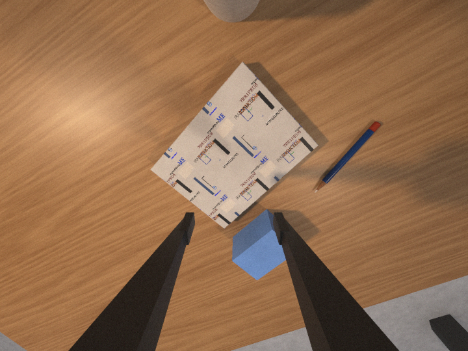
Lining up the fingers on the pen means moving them 14.6 cm right and 2.7 cm up.
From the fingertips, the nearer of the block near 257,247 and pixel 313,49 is the block near 257,247.
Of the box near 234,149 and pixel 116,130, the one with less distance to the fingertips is the box near 234,149.
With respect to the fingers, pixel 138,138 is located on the left.
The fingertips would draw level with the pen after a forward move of 10.2 cm.
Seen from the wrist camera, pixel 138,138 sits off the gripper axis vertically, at 4.5 cm up.
